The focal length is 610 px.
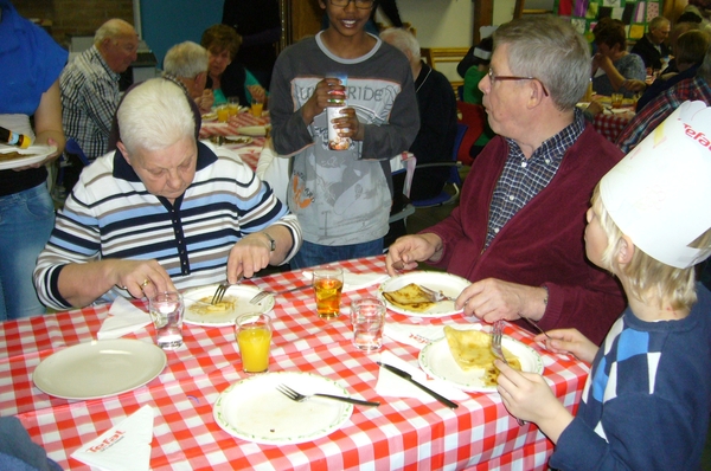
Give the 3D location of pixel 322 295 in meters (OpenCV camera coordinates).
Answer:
(-0.10, 0.18, 1.78)

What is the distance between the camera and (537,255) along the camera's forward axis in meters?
1.98

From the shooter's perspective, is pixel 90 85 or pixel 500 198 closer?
pixel 500 198

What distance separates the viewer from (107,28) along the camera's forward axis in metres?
4.52

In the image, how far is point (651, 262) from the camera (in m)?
1.29

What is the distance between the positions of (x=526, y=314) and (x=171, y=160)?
115cm

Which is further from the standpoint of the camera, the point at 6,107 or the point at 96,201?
the point at 6,107

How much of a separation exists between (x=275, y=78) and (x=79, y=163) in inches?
81.5

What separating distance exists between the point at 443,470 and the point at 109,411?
2.41 feet

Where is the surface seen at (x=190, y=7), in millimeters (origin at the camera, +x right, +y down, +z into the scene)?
(-2276, -3140, 8352)

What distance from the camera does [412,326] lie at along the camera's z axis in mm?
1707

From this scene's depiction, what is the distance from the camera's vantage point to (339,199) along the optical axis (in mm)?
2697

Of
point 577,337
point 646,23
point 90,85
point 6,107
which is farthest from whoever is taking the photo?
point 646,23

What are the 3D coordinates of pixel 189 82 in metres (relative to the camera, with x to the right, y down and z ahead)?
(-1.42, -1.31, 5.17)

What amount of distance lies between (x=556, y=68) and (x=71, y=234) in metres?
1.63

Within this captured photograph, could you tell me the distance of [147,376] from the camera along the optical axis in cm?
142

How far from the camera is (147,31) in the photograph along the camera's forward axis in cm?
830

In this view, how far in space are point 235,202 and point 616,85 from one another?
254 inches

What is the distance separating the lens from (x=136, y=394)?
1.38 metres

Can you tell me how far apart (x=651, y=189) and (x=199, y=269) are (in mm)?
1438

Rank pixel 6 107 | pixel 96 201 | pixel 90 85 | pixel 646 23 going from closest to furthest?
pixel 96 201
pixel 6 107
pixel 90 85
pixel 646 23

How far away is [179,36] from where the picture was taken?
8.46 metres

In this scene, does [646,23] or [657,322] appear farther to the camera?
[646,23]
